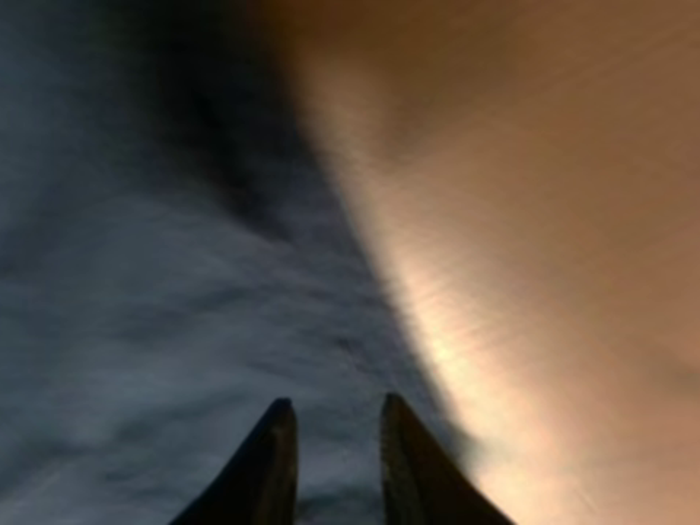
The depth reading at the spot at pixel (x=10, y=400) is 15.7 centimeters.
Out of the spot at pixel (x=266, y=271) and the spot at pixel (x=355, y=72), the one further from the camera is the spot at pixel (x=266, y=271).
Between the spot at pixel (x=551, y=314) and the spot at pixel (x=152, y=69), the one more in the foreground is the spot at pixel (x=152, y=69).
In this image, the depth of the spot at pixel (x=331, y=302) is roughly 14.7 centimeters.
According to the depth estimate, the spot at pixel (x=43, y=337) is 14.5 centimeters from the camera.
